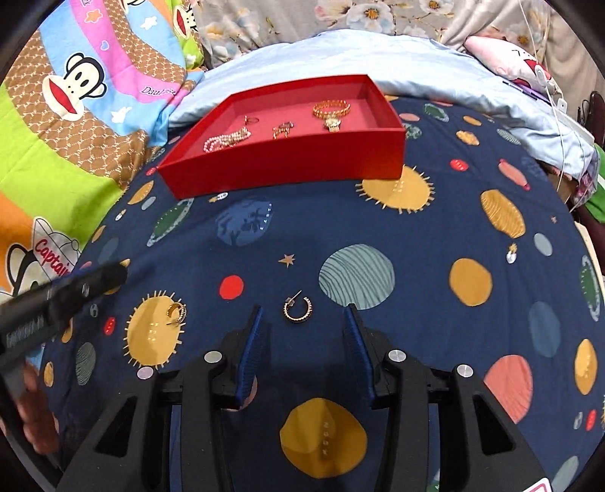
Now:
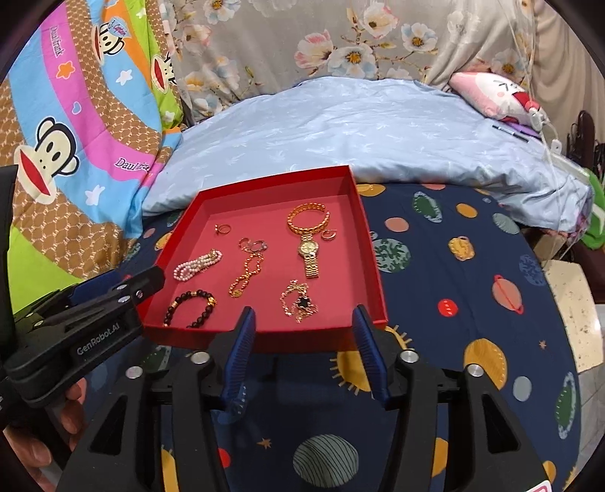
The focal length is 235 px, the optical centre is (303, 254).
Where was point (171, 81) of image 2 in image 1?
[193, 29]
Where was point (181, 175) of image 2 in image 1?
[208, 93]
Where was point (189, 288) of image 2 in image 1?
hidden
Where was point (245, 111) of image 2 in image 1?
[266, 55]
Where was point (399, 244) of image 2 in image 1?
[411, 126]
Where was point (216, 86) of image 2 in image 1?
[236, 34]
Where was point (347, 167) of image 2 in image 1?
[366, 75]
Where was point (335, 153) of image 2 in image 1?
[354, 72]
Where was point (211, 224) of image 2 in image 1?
[239, 119]
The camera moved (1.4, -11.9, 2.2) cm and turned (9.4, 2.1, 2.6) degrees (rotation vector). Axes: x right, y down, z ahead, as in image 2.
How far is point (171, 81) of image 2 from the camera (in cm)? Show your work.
In image 1: (193, 29)
Lens distortion: too large to triangulate
Estimated depth ≈ 66.2 cm
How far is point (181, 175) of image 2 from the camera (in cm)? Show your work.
In image 1: (208, 93)
Lens distortion: too large to triangulate
Estimated depth ≈ 44.9 cm
